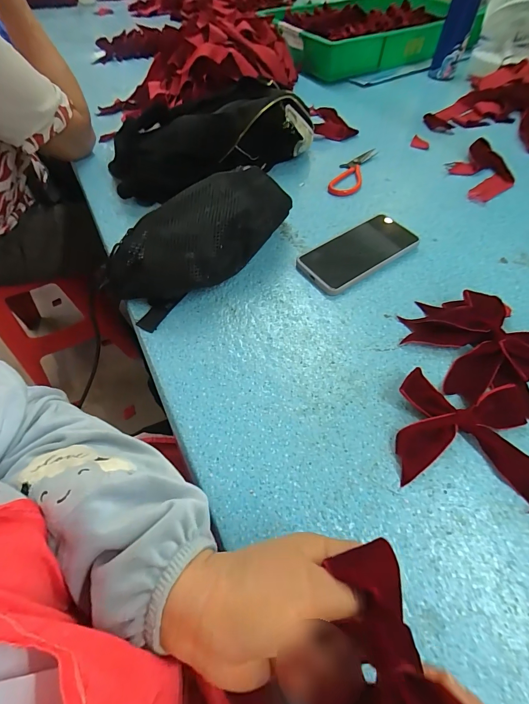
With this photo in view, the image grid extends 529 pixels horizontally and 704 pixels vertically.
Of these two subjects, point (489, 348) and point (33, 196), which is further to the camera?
point (33, 196)

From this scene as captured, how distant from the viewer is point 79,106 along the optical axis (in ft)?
1.72

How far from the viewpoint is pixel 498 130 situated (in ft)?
2.04

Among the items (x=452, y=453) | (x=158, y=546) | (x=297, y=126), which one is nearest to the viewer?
(x=158, y=546)

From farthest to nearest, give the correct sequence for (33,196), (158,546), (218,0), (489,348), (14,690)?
(218,0), (33,196), (489,348), (158,546), (14,690)

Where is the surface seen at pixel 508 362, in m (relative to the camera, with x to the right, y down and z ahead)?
(0.248, 0.010, 0.344)

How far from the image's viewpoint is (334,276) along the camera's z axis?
41.7cm

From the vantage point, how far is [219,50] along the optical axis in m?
0.60

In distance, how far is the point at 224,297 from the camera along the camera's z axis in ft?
1.36

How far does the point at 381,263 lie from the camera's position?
429 mm

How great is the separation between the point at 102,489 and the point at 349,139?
0.69m

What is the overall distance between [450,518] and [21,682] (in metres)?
0.29

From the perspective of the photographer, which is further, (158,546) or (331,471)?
(331,471)

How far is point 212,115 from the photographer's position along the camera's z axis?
47.8cm

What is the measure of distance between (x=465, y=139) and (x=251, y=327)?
59.0cm

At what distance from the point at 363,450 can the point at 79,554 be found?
229 mm

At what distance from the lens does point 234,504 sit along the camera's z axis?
0.29 meters

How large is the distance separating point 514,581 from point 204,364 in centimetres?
31.3

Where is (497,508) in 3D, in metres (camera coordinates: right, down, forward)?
(0.192, 0.128, 0.287)

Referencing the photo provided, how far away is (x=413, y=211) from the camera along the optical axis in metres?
0.49

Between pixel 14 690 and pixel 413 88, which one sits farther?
pixel 413 88

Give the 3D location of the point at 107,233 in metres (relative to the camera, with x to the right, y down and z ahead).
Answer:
(-0.235, -0.179, 0.488)

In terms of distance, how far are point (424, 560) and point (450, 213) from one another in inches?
18.19
